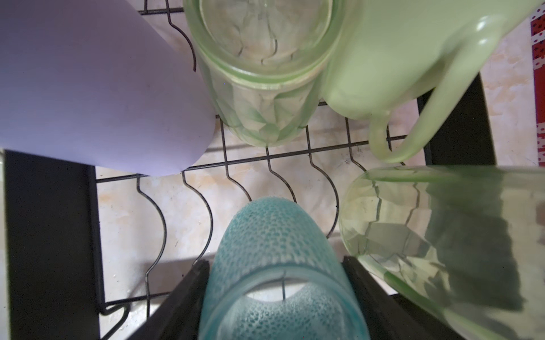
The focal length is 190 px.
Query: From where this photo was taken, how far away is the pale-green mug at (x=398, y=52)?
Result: 9.0 centimetres
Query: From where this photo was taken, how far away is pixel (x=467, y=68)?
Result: 8.0 centimetres
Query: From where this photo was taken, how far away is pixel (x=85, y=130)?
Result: 7.0 centimetres
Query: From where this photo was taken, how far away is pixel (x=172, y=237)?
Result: 17.3 centimetres
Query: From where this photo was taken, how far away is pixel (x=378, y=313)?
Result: 6.7 centimetres
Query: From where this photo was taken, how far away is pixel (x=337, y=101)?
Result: 14.7 centimetres
